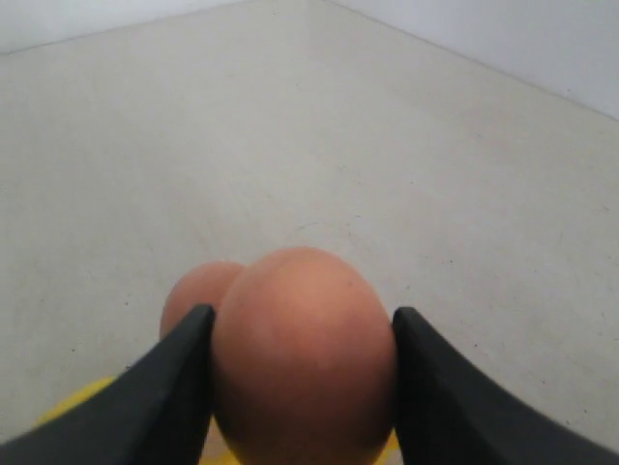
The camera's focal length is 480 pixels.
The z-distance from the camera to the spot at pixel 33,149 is 34.9 centimetres.
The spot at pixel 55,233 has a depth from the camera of 27.5 centimetres.
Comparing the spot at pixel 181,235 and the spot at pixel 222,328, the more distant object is the spot at pixel 181,235.
